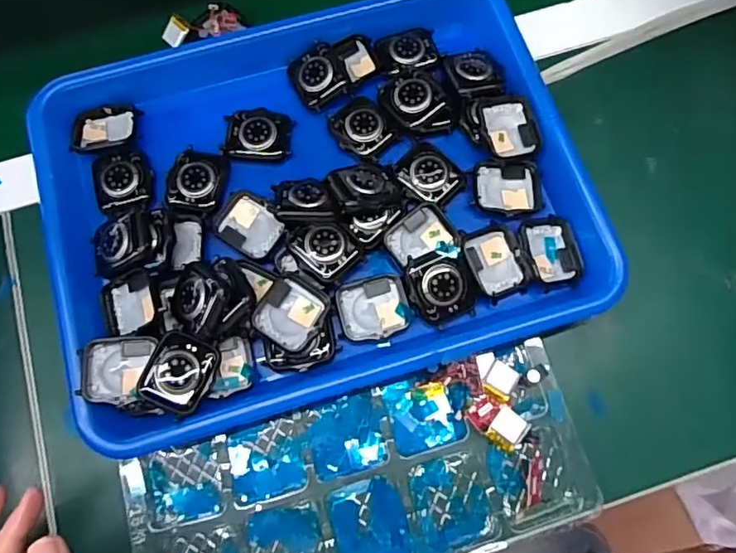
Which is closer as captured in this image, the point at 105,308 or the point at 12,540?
the point at 12,540

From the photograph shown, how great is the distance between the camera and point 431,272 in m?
0.329

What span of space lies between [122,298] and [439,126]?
0.747 feet

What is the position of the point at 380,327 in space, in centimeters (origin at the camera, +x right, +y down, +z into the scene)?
(0.7, 2.9, 33.6)

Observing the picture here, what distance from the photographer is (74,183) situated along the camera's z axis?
339 millimetres

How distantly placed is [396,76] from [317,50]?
57 millimetres

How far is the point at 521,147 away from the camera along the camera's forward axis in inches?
14.18

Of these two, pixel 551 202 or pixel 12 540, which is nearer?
pixel 12 540

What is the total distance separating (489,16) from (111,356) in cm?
32.7

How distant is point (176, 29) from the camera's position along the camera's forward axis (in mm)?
399

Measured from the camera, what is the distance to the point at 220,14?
1.319ft

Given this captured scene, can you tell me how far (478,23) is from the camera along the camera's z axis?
383 millimetres

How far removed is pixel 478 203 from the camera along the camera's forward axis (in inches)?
13.74

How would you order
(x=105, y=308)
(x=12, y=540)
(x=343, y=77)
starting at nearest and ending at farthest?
(x=12, y=540) → (x=105, y=308) → (x=343, y=77)

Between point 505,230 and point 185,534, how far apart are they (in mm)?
262

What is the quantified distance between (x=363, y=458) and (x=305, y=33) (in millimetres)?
274

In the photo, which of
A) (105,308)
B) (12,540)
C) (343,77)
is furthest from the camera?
(343,77)

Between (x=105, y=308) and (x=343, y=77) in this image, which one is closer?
(x=105, y=308)

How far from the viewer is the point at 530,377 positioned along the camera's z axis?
33.6 centimetres

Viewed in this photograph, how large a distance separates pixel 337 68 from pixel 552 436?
0.267 metres

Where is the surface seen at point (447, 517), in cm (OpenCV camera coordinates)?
(4.5, 13.8, 32.8)

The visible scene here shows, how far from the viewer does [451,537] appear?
12.81 inches

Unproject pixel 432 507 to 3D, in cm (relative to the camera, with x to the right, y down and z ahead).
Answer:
(3.7, 13.3, 32.9)
